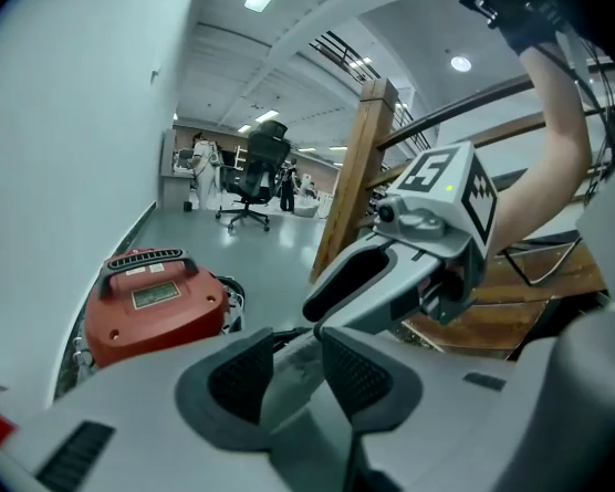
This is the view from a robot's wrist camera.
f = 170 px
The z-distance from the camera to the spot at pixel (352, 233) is 925 millimeters.
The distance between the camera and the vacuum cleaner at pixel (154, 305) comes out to 146 millimeters.
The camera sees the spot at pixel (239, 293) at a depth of 778 millimeters.
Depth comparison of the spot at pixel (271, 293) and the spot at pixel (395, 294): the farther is the spot at pixel (271, 293).
